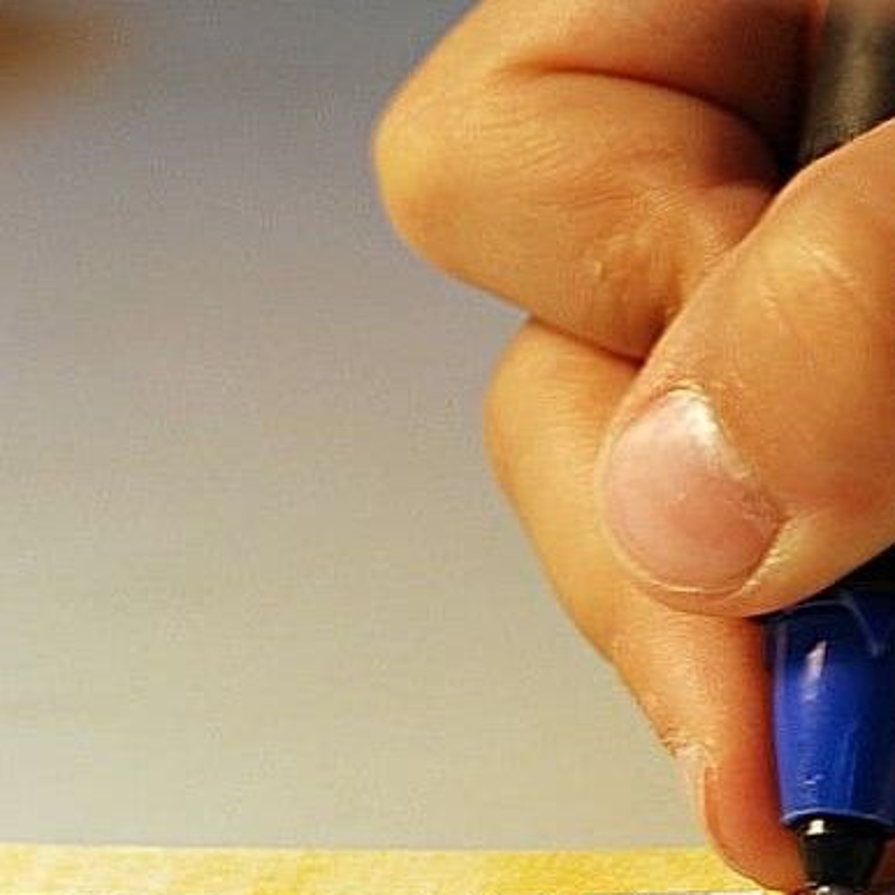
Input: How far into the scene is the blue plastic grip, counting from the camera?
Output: Close to 0.273 m.
